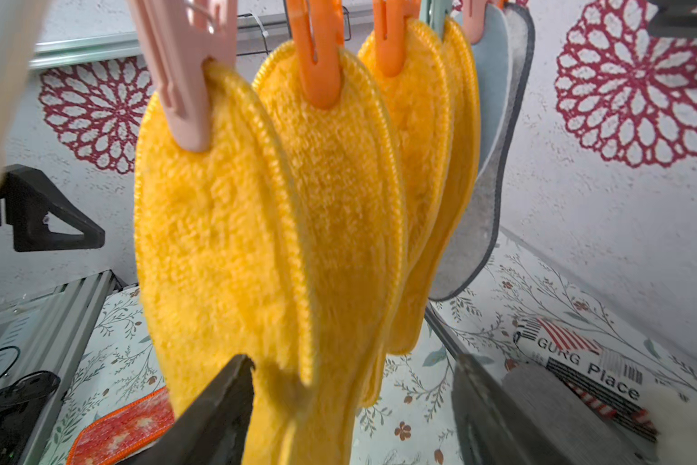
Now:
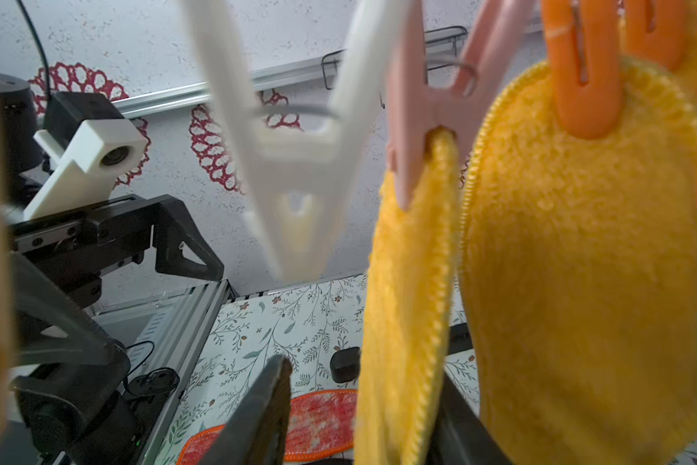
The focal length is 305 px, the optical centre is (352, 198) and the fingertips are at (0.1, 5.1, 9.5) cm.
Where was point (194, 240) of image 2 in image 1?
[63, 209]
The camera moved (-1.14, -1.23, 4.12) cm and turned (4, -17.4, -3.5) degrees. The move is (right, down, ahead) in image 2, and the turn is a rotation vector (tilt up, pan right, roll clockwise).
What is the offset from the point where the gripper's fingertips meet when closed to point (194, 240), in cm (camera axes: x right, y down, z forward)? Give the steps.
Match in image 1: (63, 209)
Lens distortion: small, but non-square pixels can throw off triangulation
Depth ≈ 25.9 cm
Right of the camera ≈ -13.5 cm
Down from the camera ≈ 3.3 cm
From the fingertips = (right, down, depth) − fingertips = (-13.5, 3.3, 25.9) − (0.1, 5.1, 9.5) = (-13.6, -1.8, 16.4) cm
Between the fingers? no
